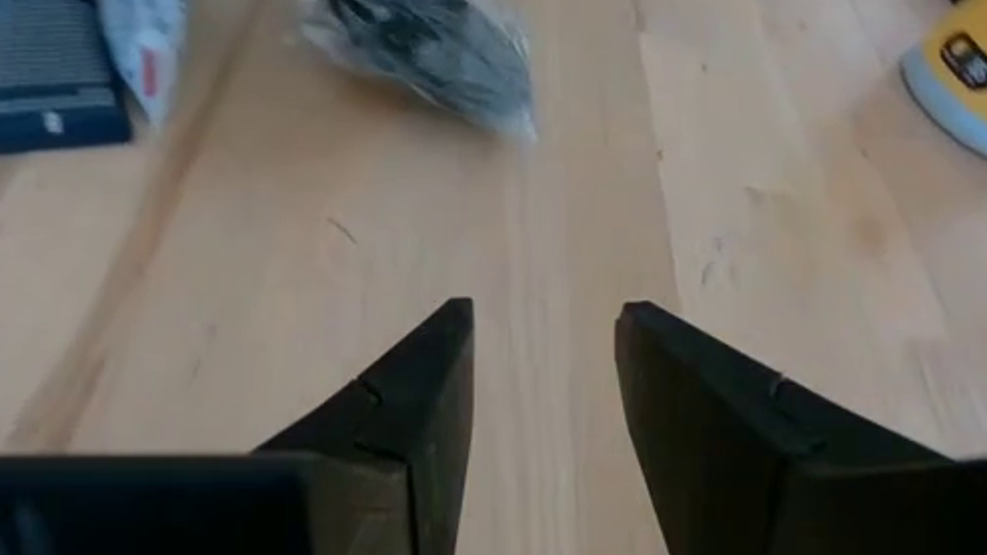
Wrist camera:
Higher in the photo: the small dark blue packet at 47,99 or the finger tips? the small dark blue packet at 47,99
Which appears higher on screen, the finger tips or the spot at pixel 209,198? the spot at pixel 209,198
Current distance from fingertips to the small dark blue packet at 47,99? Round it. 8 in
